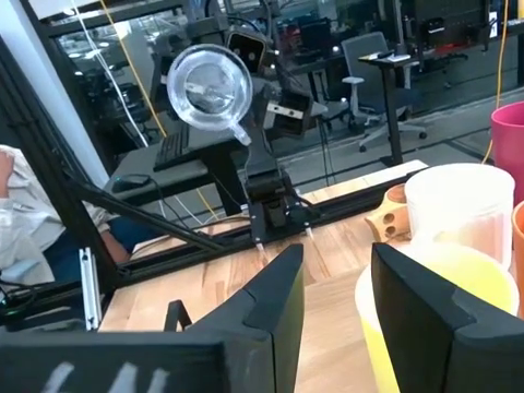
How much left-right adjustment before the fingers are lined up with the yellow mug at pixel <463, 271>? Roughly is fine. right 85 mm
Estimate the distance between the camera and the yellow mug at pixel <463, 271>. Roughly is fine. 217 mm
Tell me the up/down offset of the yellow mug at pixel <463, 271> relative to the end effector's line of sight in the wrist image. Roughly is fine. down 64 mm
